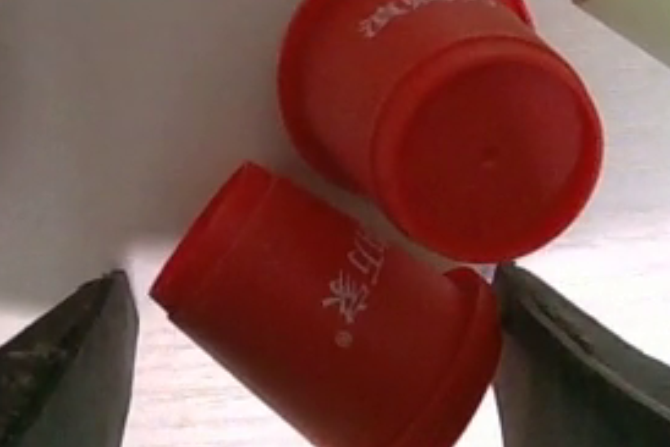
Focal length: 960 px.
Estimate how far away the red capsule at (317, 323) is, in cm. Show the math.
Real size ≈ 4.4 cm
Edges: (186, 236), (467, 423)
Apparent size = √((467 − 186)² + (423 − 236)²) = 338 px
Distance from the camera = focal length × real size / apparent size = 960 × 4.4 / 338 = 12.5 cm
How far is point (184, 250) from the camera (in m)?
0.127
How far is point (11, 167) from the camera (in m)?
0.139
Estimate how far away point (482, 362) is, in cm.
12.6
